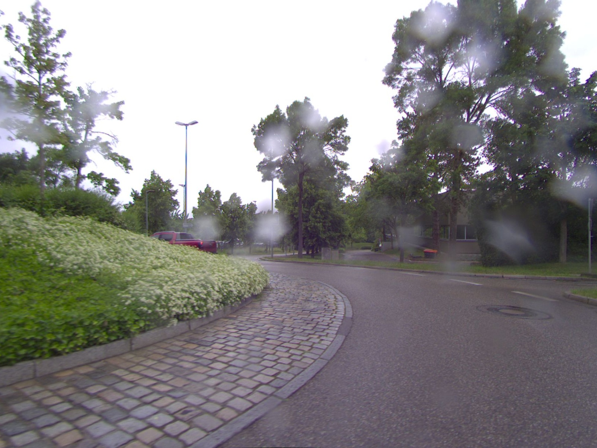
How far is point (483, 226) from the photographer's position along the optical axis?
23983mm

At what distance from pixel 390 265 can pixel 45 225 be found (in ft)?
46.5

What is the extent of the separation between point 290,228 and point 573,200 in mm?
20684

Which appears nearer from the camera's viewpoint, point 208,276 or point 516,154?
point 208,276

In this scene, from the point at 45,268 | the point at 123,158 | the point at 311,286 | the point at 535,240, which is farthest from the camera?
the point at 535,240

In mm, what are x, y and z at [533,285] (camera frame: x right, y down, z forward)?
(6574, 1670, 10605)

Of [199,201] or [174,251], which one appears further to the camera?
[199,201]

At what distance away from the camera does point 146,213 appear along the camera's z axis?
116ft

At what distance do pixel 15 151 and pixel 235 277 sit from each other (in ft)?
108

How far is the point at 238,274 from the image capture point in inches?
283

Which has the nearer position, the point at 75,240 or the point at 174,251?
the point at 75,240

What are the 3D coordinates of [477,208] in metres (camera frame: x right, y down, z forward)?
(11.48, -0.94, 24.10)

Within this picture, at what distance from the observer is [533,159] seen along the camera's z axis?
2113cm

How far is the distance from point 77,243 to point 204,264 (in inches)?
84.9

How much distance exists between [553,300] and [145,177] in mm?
36669

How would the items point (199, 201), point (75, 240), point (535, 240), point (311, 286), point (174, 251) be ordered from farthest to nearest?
point (199, 201), point (535, 240), point (311, 286), point (174, 251), point (75, 240)

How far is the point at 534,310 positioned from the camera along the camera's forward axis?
718 centimetres

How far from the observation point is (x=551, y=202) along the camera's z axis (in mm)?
24004

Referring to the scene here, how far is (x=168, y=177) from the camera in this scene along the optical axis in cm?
3855

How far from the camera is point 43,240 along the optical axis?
601cm

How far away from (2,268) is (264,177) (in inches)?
848

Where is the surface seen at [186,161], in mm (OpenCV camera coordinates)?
(-9083, -4884, 29304)

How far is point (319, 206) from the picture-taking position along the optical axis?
31902 mm
